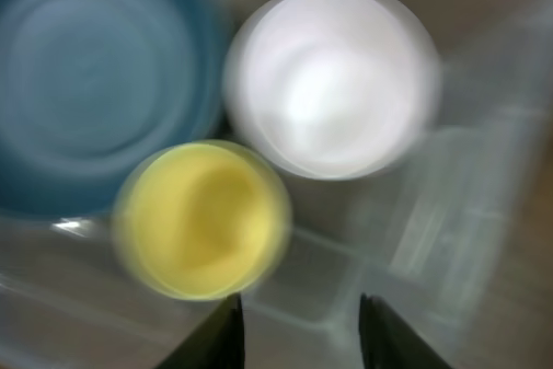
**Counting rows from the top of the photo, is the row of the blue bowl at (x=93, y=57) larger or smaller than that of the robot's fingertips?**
Smaller.

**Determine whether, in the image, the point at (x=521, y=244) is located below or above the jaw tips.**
Above.

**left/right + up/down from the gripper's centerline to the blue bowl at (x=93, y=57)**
Left: 6.2 inches / up: 1.8 inches.

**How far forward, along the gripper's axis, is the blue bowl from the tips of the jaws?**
7.6 inches.

